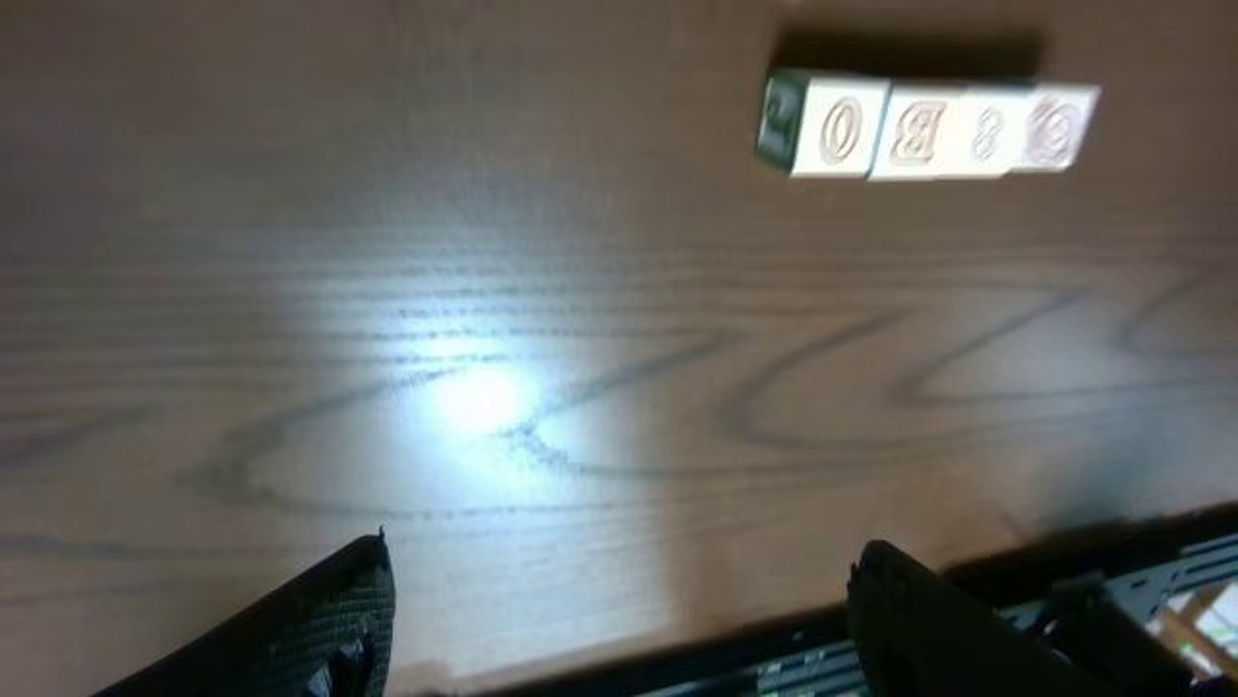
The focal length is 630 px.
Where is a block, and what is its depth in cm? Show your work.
Position in the image: (819, 132)
Edges: (763, 121), (877, 132)
Size in pixels = sqrt((877 - 763)^2 + (132 - 121)^2) = 115 px
Physical size ≈ 3.8 cm
Distance from the camera = focal length * physical size / size in pixels = 630 * 3.8 / 115 = 20.8 cm
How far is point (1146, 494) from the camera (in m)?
0.433
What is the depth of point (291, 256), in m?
0.205
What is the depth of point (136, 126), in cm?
17.7
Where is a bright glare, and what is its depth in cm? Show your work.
Position in the image: (488, 395)
Edges: (442, 413), (535, 385)
Size in pixels = sqrt((535 - 442)^2 + (413 - 385)^2) = 97 px
Physical size ≈ 3.8 cm
Distance from the camera = focal length * physical size / size in pixels = 630 * 3.8 / 97 = 24.7 cm
